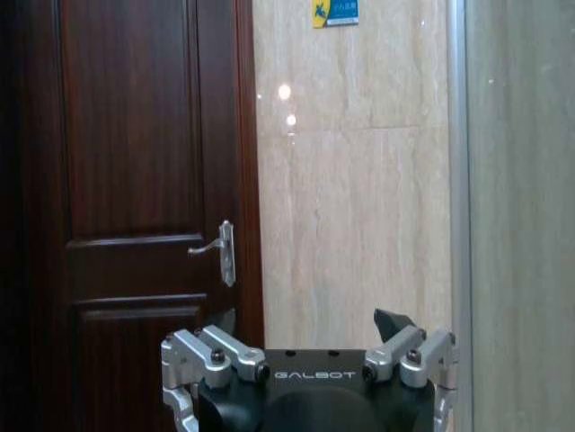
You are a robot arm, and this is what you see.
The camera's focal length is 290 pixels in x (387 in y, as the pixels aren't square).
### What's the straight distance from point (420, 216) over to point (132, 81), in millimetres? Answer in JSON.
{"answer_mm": 899}

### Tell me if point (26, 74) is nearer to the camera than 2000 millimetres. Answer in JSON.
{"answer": true}

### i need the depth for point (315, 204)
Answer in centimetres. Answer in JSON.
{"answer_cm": 78.4}

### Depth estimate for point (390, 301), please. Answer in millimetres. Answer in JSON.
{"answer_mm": 779}

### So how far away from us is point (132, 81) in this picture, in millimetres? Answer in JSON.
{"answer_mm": 897}

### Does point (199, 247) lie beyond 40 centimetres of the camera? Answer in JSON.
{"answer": true}

